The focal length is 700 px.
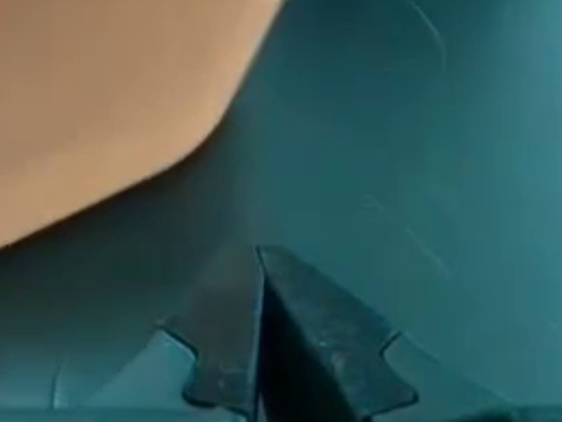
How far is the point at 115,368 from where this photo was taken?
170 mm

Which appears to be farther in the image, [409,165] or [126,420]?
[409,165]

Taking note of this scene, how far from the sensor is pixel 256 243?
0.187 meters

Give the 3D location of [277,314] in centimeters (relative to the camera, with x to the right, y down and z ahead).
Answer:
(-0.1, 1.2, 8.4)

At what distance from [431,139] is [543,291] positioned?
50 mm

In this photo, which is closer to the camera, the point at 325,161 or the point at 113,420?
the point at 113,420

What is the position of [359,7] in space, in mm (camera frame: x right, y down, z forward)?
(24, -64, 220)

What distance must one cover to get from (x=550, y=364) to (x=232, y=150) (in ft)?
0.322

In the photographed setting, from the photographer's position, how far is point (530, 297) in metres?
0.196

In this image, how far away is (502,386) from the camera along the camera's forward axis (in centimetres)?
18.5

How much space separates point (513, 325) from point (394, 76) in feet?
0.253

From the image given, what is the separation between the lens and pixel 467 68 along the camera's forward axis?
0.219 m

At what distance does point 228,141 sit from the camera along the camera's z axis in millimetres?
196

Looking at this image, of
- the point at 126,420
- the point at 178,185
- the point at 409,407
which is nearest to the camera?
the point at 126,420

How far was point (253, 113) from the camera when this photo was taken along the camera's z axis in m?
0.201

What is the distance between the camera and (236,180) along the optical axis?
19.3 centimetres

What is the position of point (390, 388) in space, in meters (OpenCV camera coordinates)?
(0.009, 0.016, 0.066)

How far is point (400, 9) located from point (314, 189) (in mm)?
69

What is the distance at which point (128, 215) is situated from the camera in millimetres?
183

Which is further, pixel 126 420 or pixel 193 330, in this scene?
pixel 193 330

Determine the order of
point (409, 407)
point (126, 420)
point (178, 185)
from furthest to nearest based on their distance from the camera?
1. point (178, 185)
2. point (409, 407)
3. point (126, 420)

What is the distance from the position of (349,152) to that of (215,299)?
0.411 feet
